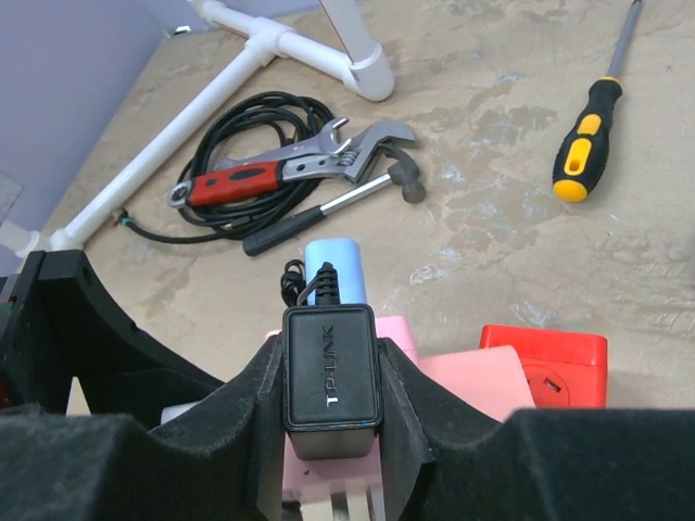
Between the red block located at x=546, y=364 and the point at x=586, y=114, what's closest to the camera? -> red block located at x=546, y=364
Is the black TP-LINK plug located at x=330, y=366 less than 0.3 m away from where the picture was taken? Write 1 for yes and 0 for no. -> 1
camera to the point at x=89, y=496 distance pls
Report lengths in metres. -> 0.030
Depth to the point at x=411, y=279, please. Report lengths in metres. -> 0.344
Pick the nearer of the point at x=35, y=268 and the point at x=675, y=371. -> point at x=35, y=268
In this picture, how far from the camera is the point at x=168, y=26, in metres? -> 0.740
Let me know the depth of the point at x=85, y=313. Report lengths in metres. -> 0.169
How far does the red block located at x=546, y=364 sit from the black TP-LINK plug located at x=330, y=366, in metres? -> 0.144
